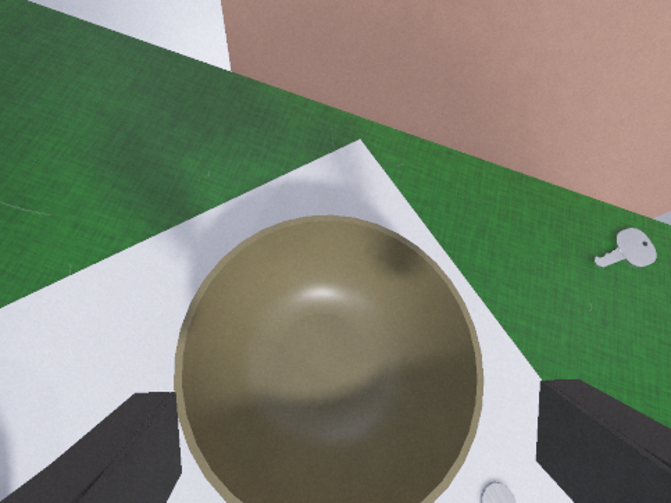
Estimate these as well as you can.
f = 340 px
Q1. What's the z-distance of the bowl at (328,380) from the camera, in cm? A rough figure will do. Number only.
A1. 18

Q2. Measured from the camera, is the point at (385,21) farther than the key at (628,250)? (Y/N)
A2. Y

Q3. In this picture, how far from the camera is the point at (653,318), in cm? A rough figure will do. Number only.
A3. 23

